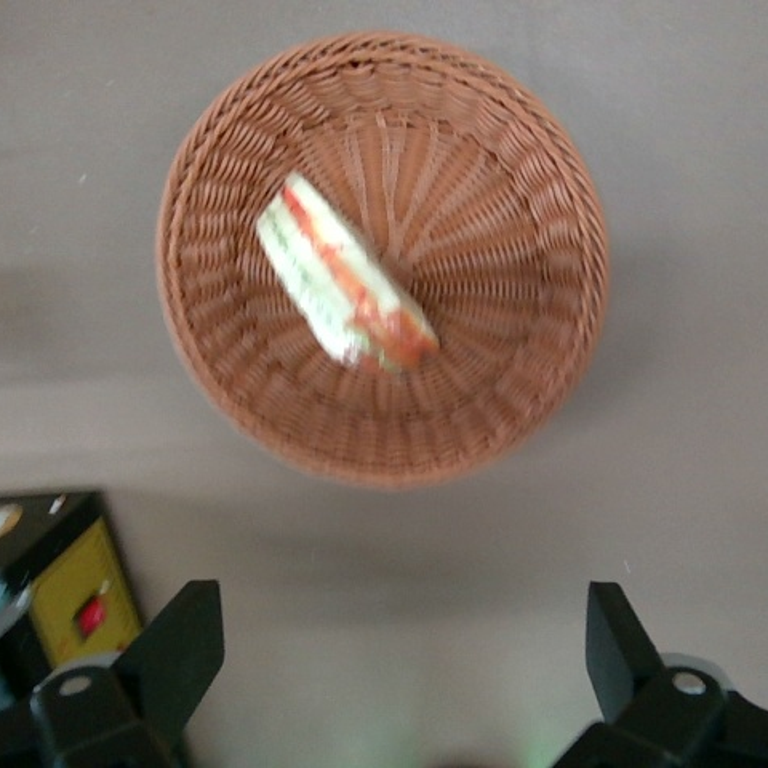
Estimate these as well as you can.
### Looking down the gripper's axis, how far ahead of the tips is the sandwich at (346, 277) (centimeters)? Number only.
20.5

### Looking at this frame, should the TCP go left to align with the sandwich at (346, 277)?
yes

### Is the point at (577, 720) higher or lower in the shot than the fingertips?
lower

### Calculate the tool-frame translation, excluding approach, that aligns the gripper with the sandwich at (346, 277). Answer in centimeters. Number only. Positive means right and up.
[-4.8, 8.5]

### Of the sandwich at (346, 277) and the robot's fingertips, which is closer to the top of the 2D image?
the sandwich at (346, 277)

